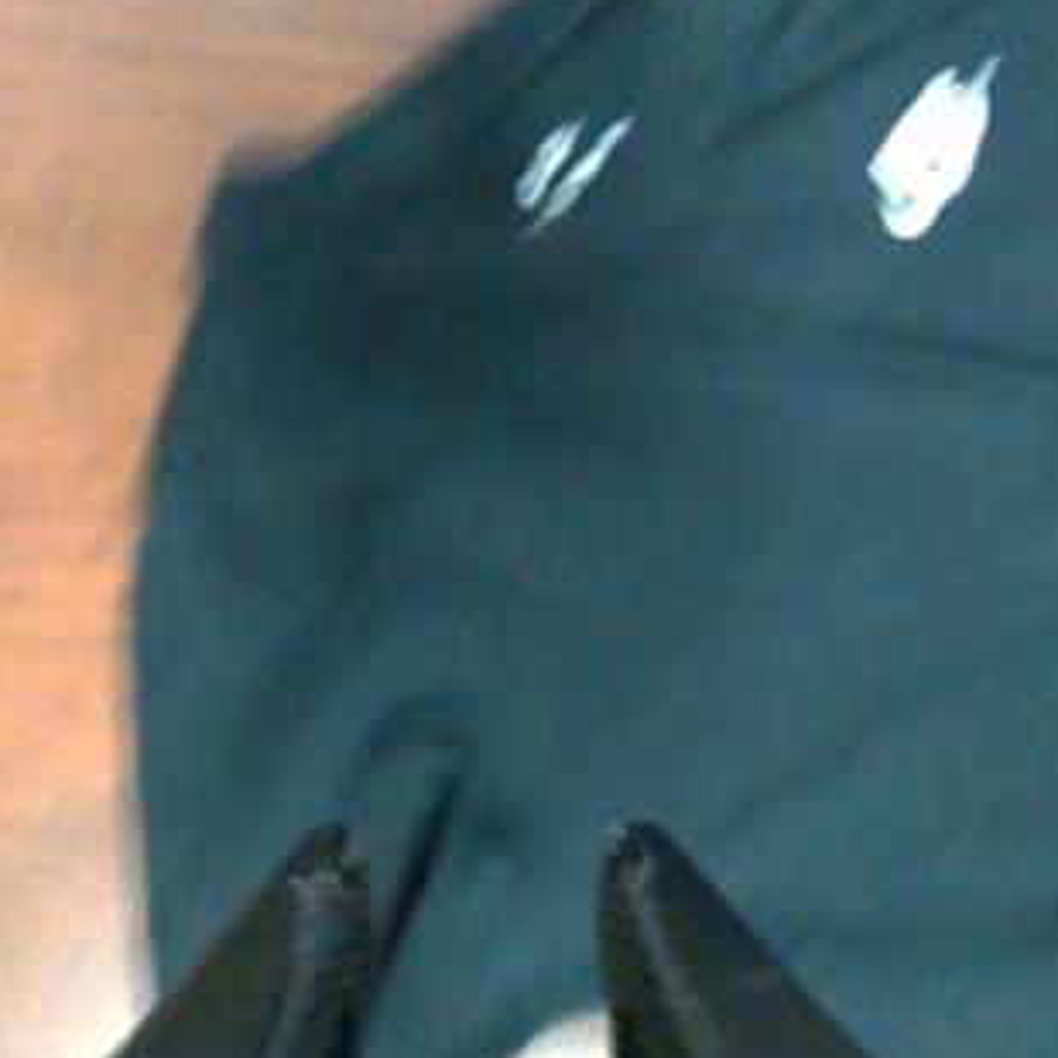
Question: i wonder if the logo at pixel x=933, y=148 is wider than 3.4 centimetres
Answer: no

